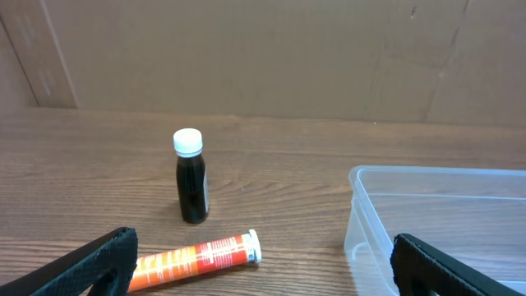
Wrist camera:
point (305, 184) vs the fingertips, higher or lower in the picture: Higher.
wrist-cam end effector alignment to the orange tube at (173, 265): Left: 0.085 meters and down: 0.134 meters.
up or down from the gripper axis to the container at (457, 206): Down.
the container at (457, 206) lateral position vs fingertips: Right: 0.215 meters.
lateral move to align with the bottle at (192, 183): Left: 0.079 meters.
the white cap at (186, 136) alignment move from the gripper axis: Left: 0.082 meters and down: 0.041 meters.
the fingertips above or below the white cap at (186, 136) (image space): Below.
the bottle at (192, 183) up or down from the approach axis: Down.
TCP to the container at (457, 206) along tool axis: 0.166 meters.
